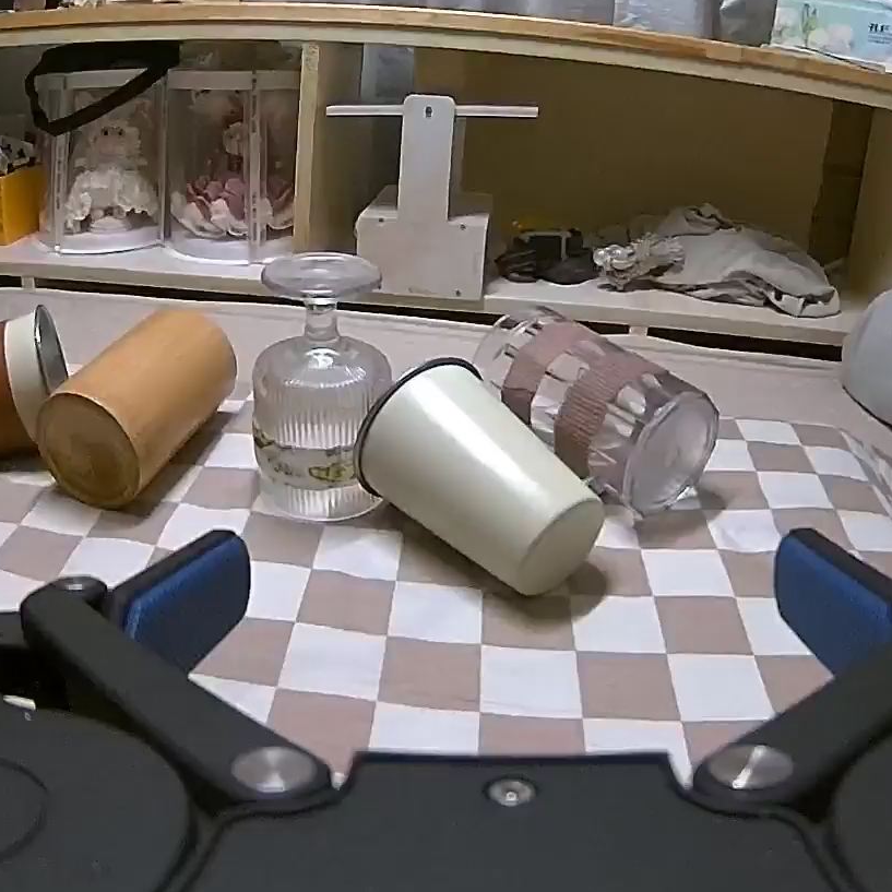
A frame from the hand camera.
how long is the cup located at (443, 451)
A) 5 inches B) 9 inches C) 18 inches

A

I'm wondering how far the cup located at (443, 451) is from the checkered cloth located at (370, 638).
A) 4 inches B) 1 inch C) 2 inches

A

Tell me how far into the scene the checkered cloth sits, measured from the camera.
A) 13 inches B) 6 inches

A

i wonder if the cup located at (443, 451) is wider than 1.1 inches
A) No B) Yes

B

